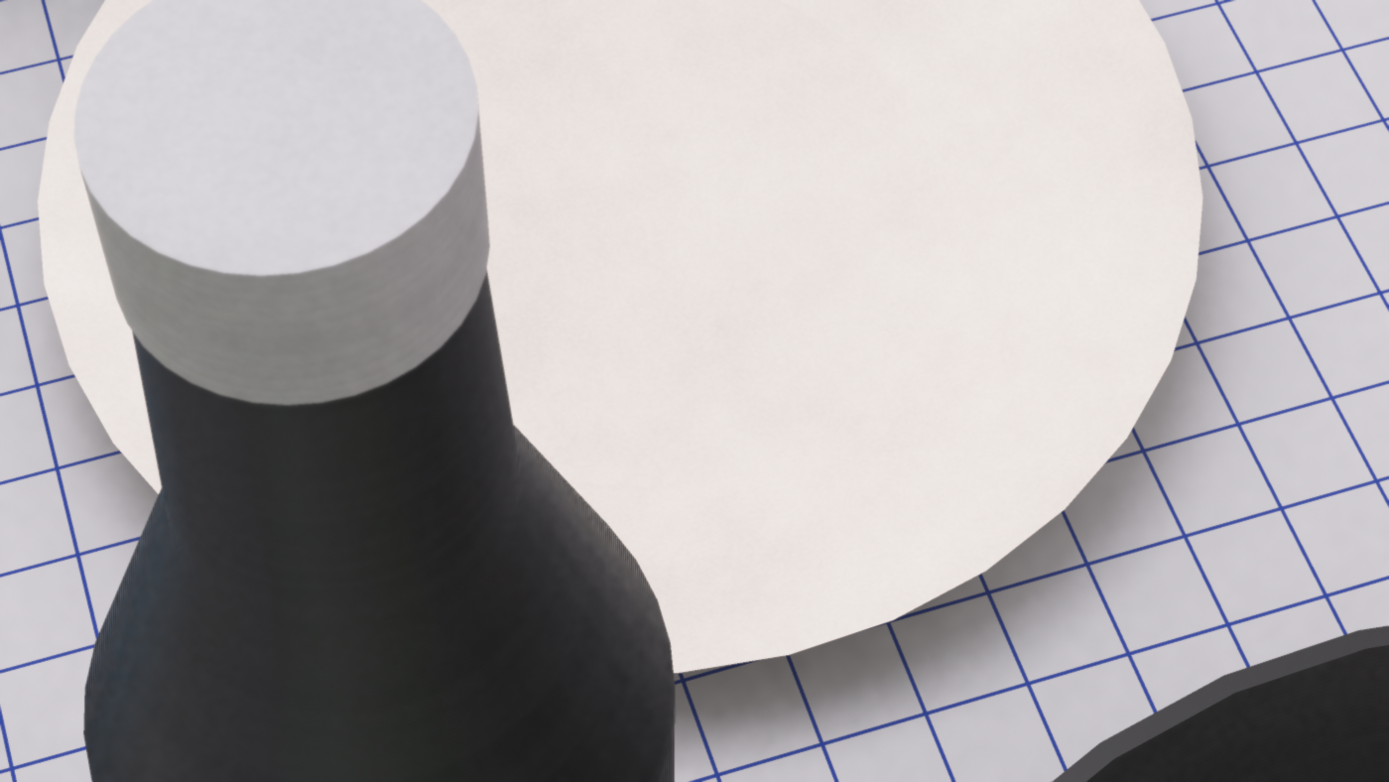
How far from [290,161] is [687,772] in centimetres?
24.1

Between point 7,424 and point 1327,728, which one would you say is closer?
point 1327,728

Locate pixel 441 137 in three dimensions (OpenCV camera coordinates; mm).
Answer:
(-19, -19, 211)

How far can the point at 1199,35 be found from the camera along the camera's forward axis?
0.518m

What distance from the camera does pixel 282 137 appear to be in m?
0.210

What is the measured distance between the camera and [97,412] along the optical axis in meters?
0.449

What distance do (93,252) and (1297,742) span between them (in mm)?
209

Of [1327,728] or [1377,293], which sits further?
[1377,293]

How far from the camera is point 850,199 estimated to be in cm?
49.2

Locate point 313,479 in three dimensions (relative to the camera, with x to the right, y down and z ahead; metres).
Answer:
(-0.030, 0.007, 0.227)

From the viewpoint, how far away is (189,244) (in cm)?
20.5

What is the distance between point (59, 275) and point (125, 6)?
0.190 feet

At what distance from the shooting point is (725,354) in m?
0.474

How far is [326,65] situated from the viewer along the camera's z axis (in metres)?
0.214

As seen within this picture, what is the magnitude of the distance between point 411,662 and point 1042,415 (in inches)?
8.68

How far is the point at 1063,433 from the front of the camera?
45.1cm

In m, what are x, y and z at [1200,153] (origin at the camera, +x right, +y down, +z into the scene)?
(0.090, -0.042, 0.503)

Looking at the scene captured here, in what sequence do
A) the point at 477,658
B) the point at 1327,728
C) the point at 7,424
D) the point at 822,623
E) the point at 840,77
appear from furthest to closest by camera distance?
the point at 840,77, the point at 7,424, the point at 822,623, the point at 1327,728, the point at 477,658

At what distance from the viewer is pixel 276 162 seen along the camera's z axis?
209mm

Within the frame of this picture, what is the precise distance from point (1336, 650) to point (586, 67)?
18.1 centimetres

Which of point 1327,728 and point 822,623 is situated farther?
point 822,623

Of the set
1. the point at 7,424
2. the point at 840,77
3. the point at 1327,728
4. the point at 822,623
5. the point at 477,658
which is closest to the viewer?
the point at 477,658

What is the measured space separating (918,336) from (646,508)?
0.187ft
